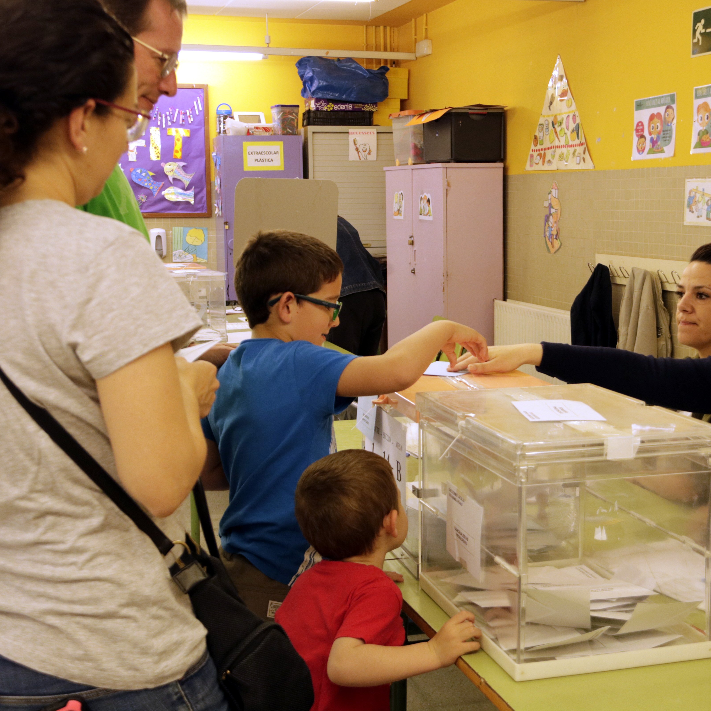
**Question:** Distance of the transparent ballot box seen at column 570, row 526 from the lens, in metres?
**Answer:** 2.019 m.

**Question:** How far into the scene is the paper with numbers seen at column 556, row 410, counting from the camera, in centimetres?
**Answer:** 203.7 cm.

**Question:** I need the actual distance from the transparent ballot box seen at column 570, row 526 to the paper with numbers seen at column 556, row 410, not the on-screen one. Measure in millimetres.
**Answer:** 181 mm.

